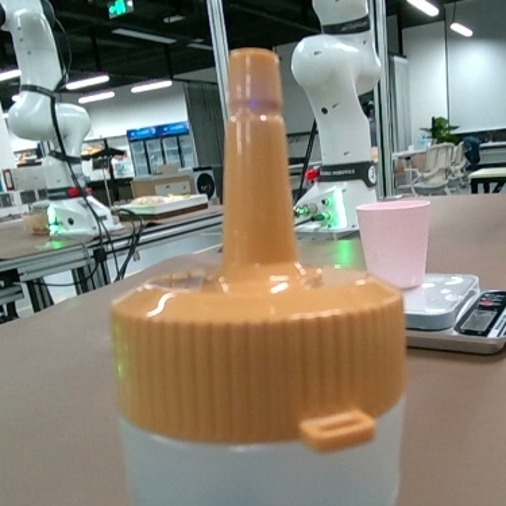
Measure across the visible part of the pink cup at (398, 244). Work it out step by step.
Real size ≈ 6.5 cm
Endpoints: (362, 244), (427, 244)
Size in the image = 427 − 362 = 65 px
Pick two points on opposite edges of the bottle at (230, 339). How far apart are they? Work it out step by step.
Real size ≈ 4.8 cm
Endpoints: (114, 339), (404, 339)
Size in the image = 404 − 114 = 290 px
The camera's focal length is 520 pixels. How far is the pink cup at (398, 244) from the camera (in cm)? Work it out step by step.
Distance = focal length × real size ÷ size in the image = 520 × 6.5 ÷ 65 = 52.0 cm
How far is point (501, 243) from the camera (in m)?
0.896
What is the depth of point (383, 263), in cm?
52.0
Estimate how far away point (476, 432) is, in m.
0.336
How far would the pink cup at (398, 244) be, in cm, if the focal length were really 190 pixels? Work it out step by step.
Distance = focal length × real size ÷ size in the image = 190 × 6.5 ÷ 65 = 19.0 cm
